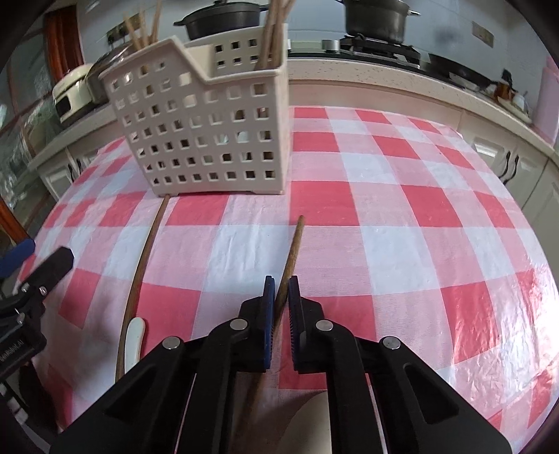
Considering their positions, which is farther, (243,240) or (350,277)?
(243,240)

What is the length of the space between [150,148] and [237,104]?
0.094m

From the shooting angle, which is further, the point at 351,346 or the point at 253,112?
the point at 253,112

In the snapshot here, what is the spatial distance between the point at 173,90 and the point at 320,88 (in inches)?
11.90

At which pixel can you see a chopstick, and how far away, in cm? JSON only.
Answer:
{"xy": [291, 251], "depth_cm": 15.2}

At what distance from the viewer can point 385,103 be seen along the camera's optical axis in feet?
1.082

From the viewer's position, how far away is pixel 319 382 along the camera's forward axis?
9.5 cm

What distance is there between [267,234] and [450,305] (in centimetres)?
15.0

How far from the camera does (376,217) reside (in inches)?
6.62

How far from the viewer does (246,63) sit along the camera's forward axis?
6.23 inches

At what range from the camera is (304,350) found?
0.069 metres

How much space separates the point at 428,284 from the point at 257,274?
0.122 metres

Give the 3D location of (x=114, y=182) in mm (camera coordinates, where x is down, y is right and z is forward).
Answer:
(-74, -251, 249)

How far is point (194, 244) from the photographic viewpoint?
16.2cm

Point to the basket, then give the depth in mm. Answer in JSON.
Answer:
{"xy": [210, 132], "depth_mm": 145}

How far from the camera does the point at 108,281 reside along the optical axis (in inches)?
5.59

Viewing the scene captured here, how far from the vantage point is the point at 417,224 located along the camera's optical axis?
0.160 meters

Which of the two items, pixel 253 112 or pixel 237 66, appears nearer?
pixel 253 112

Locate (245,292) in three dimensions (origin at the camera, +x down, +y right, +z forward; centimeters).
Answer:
(4.0, -2.3, 13.4)

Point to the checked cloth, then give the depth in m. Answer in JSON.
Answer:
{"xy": [402, 216], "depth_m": 0.166}
